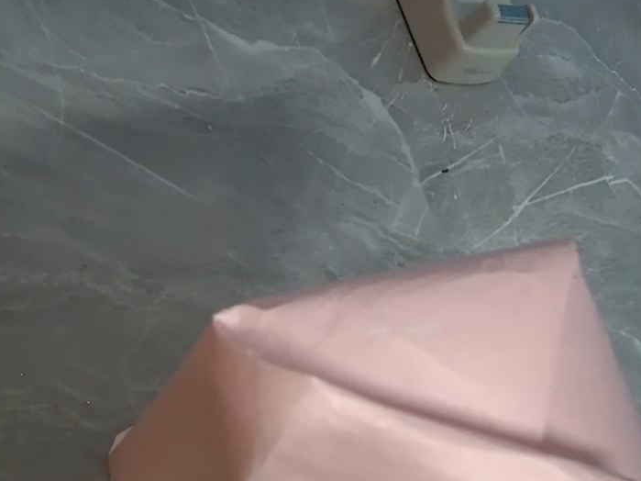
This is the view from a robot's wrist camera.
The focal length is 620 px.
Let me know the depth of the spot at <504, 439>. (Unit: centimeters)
10.0

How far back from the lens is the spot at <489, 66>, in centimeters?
33.4

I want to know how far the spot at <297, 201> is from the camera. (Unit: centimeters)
26.2

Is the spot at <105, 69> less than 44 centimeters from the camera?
yes

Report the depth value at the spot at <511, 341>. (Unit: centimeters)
10.8

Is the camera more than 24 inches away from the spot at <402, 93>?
no

